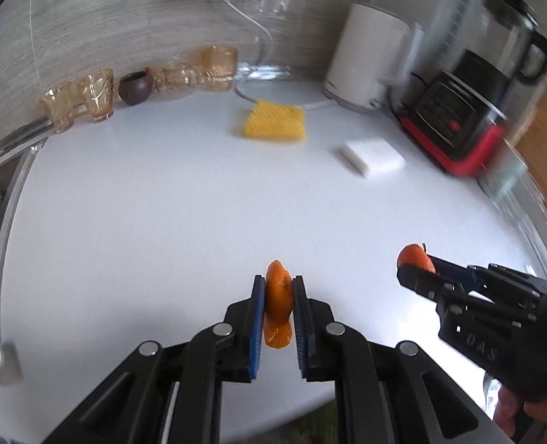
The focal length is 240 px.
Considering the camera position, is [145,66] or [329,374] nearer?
[329,374]

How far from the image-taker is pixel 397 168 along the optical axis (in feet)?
1.193

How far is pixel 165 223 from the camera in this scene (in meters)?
0.234

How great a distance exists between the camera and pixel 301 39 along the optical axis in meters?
0.455

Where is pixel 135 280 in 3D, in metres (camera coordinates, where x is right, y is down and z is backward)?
(-0.130, 0.054, -0.192)

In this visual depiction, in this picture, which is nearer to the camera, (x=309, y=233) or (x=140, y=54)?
(x=309, y=233)

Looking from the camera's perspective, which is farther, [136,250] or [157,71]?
[157,71]

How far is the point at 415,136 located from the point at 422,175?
12.4 centimetres

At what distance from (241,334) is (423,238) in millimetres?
297

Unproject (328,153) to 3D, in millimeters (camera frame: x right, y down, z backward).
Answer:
(84, -107, -350)

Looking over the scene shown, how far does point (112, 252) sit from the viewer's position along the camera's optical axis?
0.203 m

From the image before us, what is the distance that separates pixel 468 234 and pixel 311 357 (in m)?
0.402

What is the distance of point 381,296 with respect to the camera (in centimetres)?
22.0

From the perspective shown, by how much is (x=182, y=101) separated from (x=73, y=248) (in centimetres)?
33.3

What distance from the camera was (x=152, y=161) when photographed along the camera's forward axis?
286 millimetres

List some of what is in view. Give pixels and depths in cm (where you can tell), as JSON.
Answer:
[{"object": "brown pot", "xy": [135, 87], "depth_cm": 34.2}, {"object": "white foam block", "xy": [372, 156], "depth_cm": 33.3}, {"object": "white counter", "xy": [158, 217], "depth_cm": 23.6}, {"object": "black-and-red blender", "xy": [470, 105]}, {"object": "yellow foam net", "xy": [276, 121]}, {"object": "white kettle", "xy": [362, 74], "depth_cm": 40.7}]

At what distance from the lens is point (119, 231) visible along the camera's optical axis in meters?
0.218

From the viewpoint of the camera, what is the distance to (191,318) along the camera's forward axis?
18.3cm
